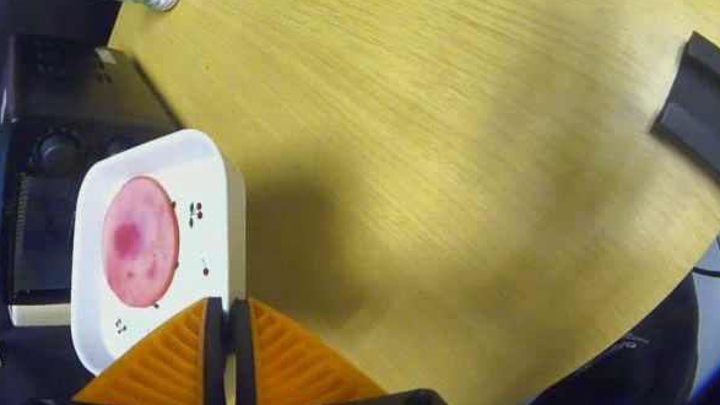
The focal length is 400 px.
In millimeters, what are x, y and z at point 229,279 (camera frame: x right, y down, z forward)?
(-46, 34, 142)

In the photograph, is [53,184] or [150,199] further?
[53,184]

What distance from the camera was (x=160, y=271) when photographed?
0.175m

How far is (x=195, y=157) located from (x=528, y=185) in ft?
0.548

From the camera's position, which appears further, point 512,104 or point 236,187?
point 512,104

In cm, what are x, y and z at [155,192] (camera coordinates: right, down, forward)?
(-10.1, -0.4, 18.2)

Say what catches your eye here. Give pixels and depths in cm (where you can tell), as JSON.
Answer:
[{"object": "tabletop", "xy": [480, 49], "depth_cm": 20.6}, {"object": "toaster oven", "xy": [57, 172], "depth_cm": 28.4}, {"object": "ham slice", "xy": [140, 241]}, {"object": "white square plate", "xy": [210, 172]}]

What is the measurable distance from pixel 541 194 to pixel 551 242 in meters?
0.028

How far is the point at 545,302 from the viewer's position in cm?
19.6

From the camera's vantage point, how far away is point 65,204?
32.2 cm

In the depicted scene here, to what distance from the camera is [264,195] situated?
0.332 m

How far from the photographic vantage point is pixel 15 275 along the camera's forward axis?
1.106ft

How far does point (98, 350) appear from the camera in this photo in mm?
183

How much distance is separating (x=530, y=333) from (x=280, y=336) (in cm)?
15.1

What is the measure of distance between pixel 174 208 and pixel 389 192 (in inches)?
5.20

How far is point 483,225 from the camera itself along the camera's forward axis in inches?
8.57

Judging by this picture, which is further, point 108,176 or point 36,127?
point 36,127

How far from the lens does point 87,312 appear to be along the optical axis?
19.1 centimetres
